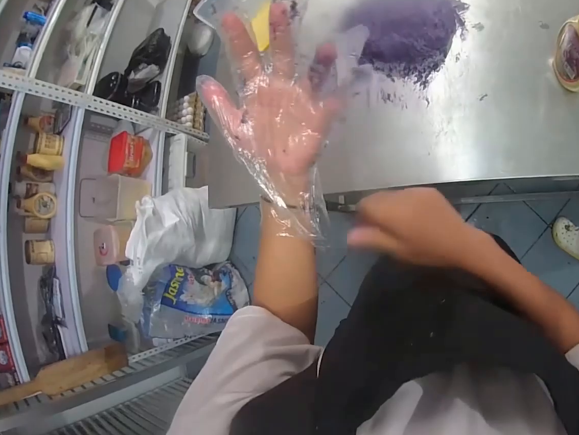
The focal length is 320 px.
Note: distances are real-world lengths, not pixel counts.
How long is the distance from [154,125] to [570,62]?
5.627 ft

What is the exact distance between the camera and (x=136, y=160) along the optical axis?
150.0cm

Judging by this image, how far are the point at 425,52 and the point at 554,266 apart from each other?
3.662 feet

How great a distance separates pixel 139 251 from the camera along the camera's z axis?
122.8 cm

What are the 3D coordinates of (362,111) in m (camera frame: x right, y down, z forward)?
(0.120, -0.185, 0.516)

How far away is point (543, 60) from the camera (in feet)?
1.164

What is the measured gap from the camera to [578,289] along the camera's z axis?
898 mm

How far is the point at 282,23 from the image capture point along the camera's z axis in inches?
8.22

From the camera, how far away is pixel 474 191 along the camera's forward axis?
1135 mm

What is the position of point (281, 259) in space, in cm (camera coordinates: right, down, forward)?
(-0.9, 4.6, 34.7)

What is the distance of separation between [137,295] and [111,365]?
1.116 feet

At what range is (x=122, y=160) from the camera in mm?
1437

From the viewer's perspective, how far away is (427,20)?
0.413 m

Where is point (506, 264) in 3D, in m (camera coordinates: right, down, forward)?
(0.215, 0.047, 0.258)

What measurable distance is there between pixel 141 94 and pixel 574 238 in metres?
2.332

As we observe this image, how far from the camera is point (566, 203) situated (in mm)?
961
